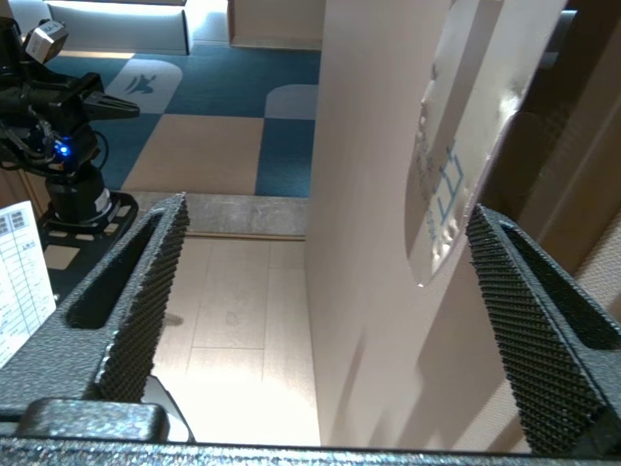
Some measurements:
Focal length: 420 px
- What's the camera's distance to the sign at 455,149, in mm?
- 150 mm.
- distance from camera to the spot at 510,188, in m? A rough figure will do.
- 0.18 m.
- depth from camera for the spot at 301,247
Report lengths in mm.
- 1424 mm.
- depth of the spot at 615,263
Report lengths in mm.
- 149 mm.
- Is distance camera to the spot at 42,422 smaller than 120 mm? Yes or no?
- Yes.
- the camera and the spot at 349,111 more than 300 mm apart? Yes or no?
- Yes.
